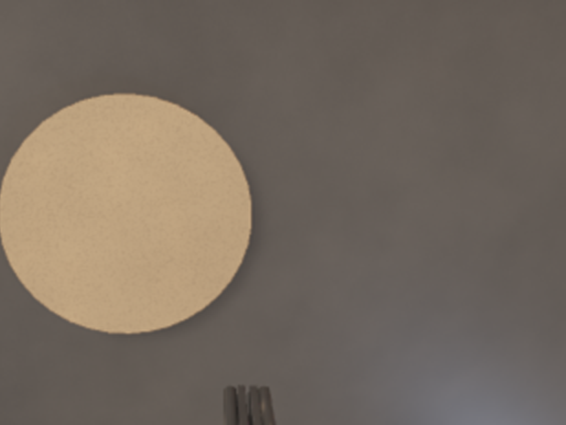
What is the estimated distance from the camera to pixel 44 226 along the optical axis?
170 mm

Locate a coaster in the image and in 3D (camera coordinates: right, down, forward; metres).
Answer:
[125, 213], at (-0.060, 0.001, 0.177)

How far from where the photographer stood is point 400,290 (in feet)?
0.75

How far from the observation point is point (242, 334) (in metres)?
0.21

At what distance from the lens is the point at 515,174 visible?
22.7 centimetres

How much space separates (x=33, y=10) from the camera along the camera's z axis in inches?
6.02
